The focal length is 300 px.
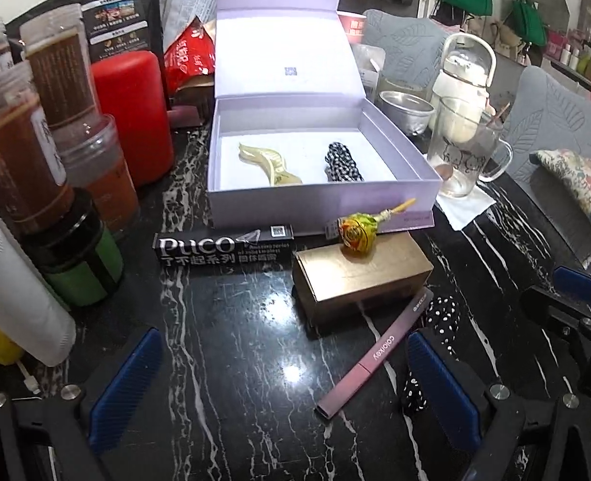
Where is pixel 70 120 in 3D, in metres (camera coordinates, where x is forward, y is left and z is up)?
(0.180, 0.185, 0.101)

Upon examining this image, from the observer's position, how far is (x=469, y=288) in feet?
0.81

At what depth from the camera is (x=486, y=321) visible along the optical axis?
221 millimetres

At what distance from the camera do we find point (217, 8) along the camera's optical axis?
39.6 cm

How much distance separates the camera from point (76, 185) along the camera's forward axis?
0.20 m

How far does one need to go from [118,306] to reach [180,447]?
126 mm

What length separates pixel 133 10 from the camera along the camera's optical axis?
0.27 metres

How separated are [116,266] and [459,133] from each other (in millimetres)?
363

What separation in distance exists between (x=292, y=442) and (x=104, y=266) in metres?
0.19

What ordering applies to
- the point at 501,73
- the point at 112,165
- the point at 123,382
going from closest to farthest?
the point at 123,382, the point at 112,165, the point at 501,73

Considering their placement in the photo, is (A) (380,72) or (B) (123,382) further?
(A) (380,72)

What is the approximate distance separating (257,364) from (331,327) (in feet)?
0.20

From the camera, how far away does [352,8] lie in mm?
2415

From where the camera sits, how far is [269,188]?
0.766 ft

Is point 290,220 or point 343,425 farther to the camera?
point 290,220

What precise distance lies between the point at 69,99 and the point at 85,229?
11.3 cm

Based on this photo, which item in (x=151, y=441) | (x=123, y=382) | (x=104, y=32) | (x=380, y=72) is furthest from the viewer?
(x=380, y=72)

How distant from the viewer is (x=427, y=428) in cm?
16.1

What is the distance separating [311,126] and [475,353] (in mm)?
369

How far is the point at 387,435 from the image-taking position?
16.0 cm

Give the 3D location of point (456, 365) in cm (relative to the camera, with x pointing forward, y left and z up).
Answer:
(7.8, -5.1, -3.9)

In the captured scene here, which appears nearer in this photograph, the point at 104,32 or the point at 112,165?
the point at 112,165

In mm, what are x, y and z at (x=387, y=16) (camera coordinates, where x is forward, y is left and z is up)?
(734, -308, 727)
